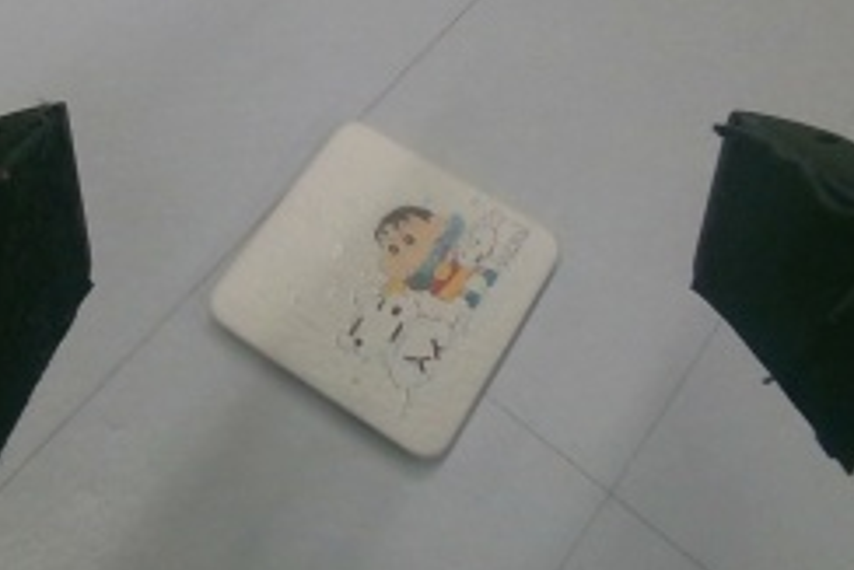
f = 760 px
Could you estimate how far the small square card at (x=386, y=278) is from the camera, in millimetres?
162 millimetres
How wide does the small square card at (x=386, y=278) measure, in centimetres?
5.7 centimetres
